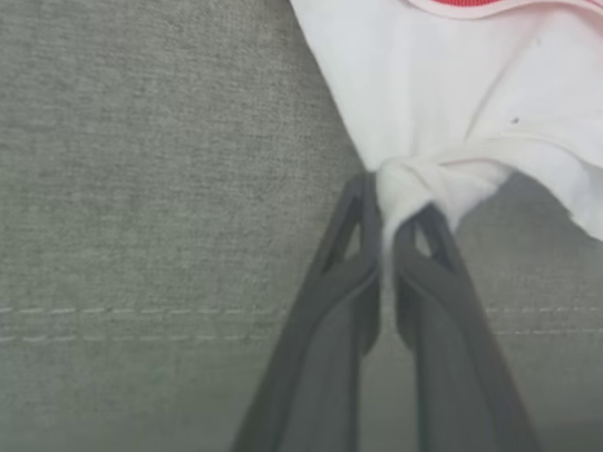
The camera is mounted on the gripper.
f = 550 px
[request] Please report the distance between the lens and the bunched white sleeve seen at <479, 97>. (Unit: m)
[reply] about 0.149 metres
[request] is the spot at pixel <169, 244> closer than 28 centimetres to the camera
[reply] yes
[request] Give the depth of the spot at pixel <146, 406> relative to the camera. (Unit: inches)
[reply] about 5.9 inches
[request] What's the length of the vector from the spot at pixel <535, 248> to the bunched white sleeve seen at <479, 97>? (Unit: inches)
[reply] about 2.0 inches
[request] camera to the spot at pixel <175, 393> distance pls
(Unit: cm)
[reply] about 15.1 centimetres
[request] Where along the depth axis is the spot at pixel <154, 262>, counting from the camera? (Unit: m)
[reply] about 0.144 metres
